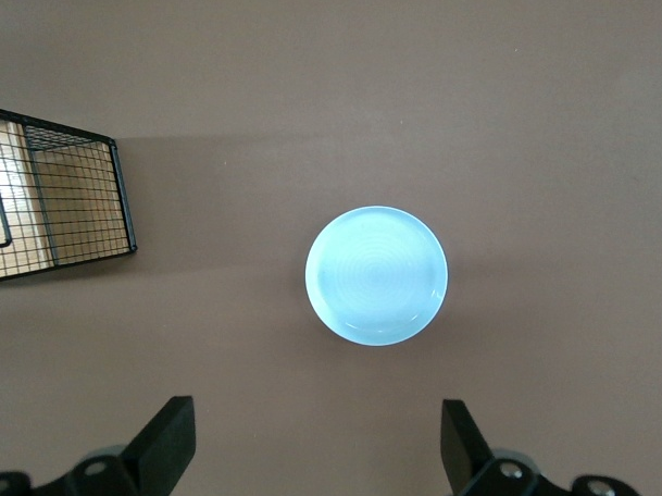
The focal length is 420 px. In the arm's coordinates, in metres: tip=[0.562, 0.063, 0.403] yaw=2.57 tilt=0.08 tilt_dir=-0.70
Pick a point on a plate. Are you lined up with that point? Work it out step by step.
Plate: pixel (375, 275)
Where the gripper would land: (362, 268)
Gap right in the picture ≈ 0.017 m
Gap up in the picture ≈ -0.010 m
Picture right, in the arm's axes = (cos(yaw), sin(yaw)) = (cos(2.57), sin(2.57)) = (-0.841, 0.541)
Picture up, in the arm's axes = (-sin(yaw), cos(yaw)) = (-0.541, -0.841)
Move = gap right * picture right + gap up * picture up = 0.017 * (-0.841, 0.541) + (-0.010) * (-0.541, -0.841) = (-0.009, 0.018) m
Goal = tip + move = (0.562, 0.063) + (-0.009, 0.018) = (0.553, 0.081) m
Length of the move = sqrt((-0.009)^2 + 0.018^2) = 0.02012 m
Lined up (within 0.02 m)? 0.02012 >= 0.02, so no
